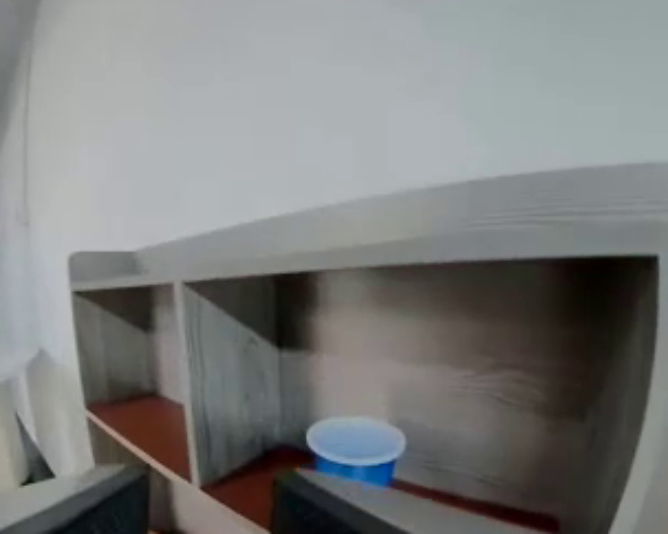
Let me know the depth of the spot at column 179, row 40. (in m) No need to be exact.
0.46 metres.

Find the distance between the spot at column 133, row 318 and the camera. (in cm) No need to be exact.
50 centimetres.

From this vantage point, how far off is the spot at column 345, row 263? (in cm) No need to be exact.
20 centimetres.

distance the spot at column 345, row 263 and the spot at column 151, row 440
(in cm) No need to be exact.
35 centimetres.

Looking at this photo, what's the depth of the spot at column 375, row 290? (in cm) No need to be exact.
33 centimetres.

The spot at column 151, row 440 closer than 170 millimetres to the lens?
No.

